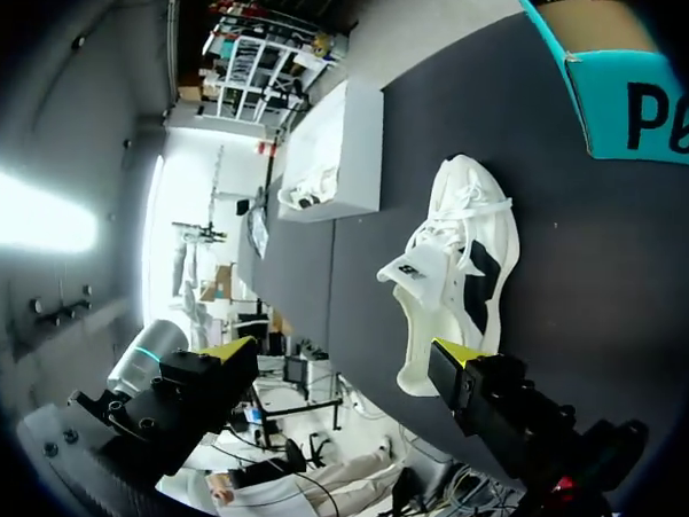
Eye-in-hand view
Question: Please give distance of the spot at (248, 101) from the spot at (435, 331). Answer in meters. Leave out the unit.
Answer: 5.10

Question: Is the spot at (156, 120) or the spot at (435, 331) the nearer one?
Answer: spot at (435, 331)

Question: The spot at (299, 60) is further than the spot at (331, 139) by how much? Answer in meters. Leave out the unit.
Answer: 1.83

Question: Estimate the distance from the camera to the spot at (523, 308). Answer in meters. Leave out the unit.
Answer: 0.22

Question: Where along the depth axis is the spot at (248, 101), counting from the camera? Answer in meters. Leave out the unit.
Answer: 3.74

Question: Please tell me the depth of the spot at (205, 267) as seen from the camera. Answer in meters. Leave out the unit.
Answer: 3.62

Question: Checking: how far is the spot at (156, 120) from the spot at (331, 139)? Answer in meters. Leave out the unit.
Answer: 5.01

